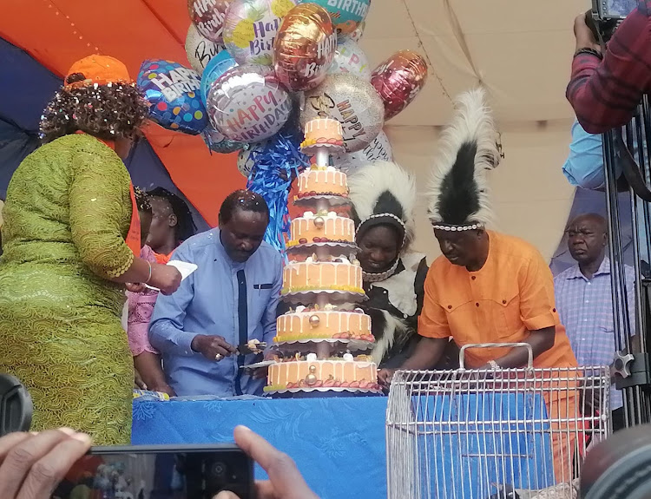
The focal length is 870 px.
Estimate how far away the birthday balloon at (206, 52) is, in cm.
434.8
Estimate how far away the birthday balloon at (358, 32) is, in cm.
430.5
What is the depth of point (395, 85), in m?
4.355
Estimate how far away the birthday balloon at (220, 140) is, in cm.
439.1
